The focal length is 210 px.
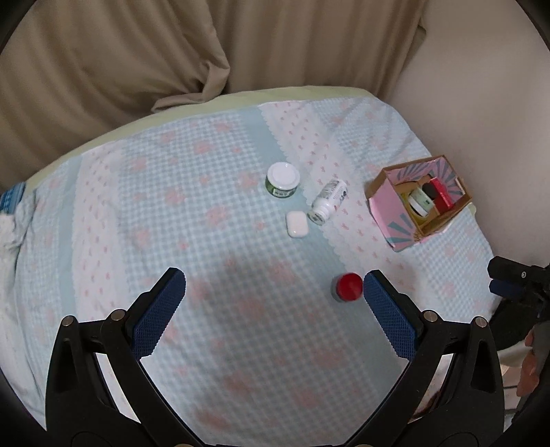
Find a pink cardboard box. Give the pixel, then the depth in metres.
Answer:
(388, 206), 0.428 metres

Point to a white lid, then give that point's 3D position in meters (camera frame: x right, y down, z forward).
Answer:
[283,180], at (0.017, -0.070, 0.445)

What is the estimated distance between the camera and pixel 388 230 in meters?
0.443

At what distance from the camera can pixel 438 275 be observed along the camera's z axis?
0.425 meters

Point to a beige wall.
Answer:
[488, 86]

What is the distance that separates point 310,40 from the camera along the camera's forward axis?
0.594 metres

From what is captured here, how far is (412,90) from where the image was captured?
29.15 inches

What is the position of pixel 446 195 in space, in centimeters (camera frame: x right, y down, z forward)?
(53.0, -5.3, 49.4)

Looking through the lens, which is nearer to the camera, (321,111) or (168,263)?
(168,263)

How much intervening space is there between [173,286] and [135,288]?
0.349 m

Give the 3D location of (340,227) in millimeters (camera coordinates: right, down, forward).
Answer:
(148, 33, 465)

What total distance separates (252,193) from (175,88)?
18.32 inches

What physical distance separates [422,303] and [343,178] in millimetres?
388

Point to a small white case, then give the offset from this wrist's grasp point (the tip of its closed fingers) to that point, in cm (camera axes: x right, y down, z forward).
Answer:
(296, 224), offset (4.6, -1.1, 31.4)

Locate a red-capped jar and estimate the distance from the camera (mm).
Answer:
(348, 286), 370 mm

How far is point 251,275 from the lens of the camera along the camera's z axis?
0.388m

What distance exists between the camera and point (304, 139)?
0.588 m

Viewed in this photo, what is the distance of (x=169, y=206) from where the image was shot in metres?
0.431

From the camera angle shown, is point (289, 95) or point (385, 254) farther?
point (289, 95)

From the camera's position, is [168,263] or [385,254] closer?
[168,263]

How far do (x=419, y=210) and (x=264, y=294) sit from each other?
16.66 inches

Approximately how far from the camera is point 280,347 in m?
0.326
